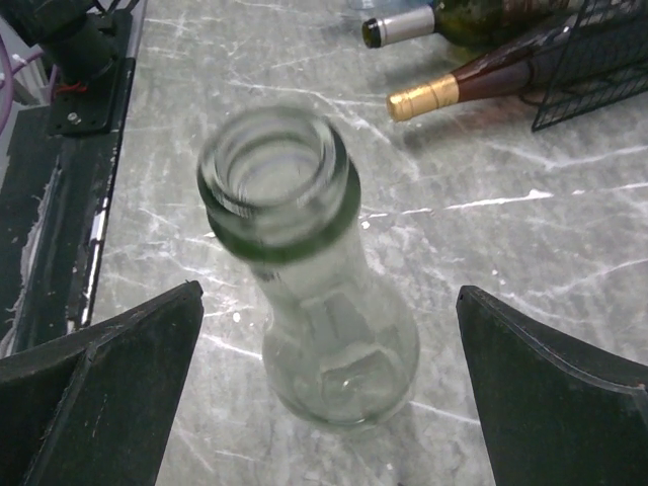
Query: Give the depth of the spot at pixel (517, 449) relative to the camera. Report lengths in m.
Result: 0.095 metres
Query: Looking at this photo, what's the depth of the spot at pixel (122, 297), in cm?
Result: 40.9 centimetres
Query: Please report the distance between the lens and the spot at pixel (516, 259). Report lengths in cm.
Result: 37.8 centimetres
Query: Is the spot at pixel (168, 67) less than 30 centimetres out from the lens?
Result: no
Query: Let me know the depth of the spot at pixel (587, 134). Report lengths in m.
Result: 0.424 metres
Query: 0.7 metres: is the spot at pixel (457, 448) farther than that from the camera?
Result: no
